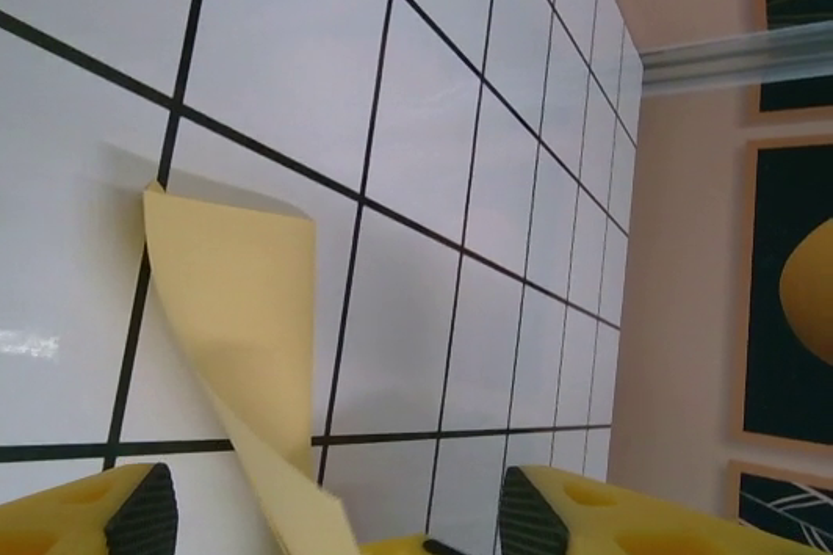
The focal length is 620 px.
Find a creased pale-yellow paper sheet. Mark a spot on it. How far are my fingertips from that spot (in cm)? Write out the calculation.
Where the fingertips would meet: pixel (338, 492), depth ≈ 9.4 cm
Creased pale-yellow paper sheet: pixel (232, 267), depth ≈ 20.3 cm
Ahead = object depth - fingertip depth = 20.3 - 9.4 = 10.9 cm
Right of the fingertips ≈ -3.3 cm
Down from the fingertips ≈ -3.4 cm
Straight-line distance = √(ahead² + right² + down²) = √(10.9² + (-3.3)² + (-3.4)²) = 11.9 cm
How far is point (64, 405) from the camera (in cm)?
15.9
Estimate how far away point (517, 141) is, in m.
0.399
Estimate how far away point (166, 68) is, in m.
0.181
